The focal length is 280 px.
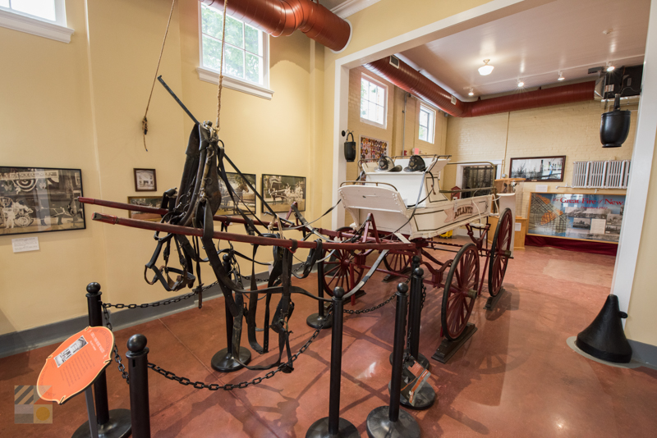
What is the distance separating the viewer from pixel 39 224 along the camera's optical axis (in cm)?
292

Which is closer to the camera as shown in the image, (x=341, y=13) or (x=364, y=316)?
(x=364, y=316)

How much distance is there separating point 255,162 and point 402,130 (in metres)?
5.28

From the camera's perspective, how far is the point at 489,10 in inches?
136

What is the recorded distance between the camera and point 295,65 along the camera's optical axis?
5.10 m

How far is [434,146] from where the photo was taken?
998 cm

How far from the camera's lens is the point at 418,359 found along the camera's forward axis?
2654 mm

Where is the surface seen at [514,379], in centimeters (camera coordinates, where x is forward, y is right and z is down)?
(264, 173, 150)

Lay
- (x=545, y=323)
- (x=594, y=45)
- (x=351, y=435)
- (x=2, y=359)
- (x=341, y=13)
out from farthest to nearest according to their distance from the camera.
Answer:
(x=594, y=45), (x=341, y=13), (x=545, y=323), (x=2, y=359), (x=351, y=435)

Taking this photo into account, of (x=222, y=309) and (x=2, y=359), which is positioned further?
(x=222, y=309)

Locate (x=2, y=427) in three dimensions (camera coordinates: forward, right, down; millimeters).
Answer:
(2018, -2325, 1489)

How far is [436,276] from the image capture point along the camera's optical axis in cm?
333

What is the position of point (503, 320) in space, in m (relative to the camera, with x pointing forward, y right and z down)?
(3.80, 2.34, 1.36)

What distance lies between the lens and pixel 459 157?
33.8 feet

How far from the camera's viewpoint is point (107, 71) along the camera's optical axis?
3.09m

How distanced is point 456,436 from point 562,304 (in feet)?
11.6

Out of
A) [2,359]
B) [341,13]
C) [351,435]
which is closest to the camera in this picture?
[351,435]

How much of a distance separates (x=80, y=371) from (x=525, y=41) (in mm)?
8168

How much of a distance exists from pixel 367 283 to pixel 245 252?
2222 millimetres

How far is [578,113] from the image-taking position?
802 cm

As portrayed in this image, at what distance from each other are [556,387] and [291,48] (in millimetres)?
5835

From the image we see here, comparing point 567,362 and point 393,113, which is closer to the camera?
point 567,362

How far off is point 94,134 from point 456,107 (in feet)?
28.8
